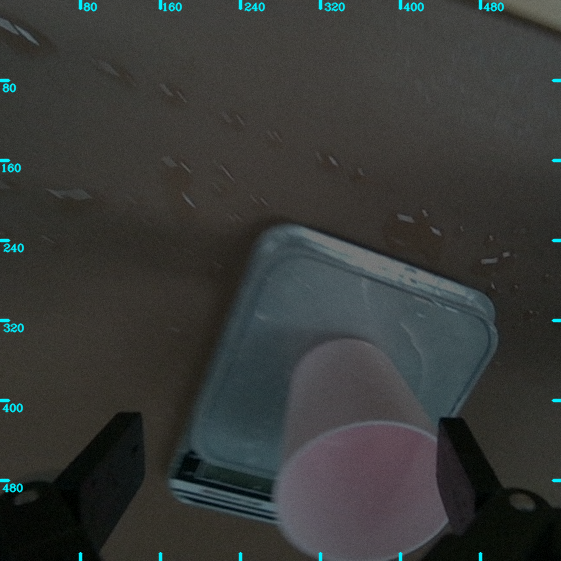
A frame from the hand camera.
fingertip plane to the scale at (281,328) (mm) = 105
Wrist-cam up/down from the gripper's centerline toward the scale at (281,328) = up
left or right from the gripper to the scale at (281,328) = left
